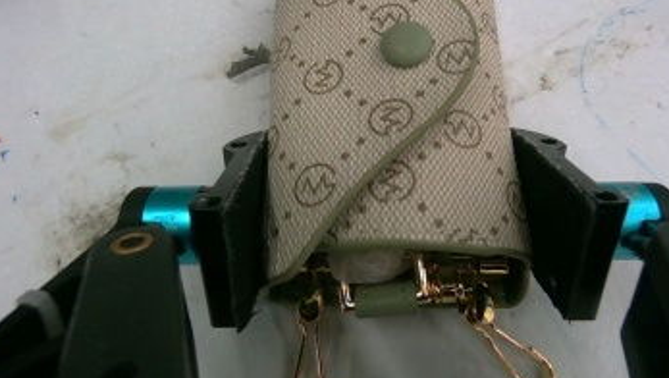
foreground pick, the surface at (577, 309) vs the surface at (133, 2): the surface at (577, 309)
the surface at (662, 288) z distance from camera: 6 cm
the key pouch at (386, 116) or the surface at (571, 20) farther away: the surface at (571, 20)
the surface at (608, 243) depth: 7 cm
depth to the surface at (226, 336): 10 cm
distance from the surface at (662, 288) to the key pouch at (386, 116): 5 cm
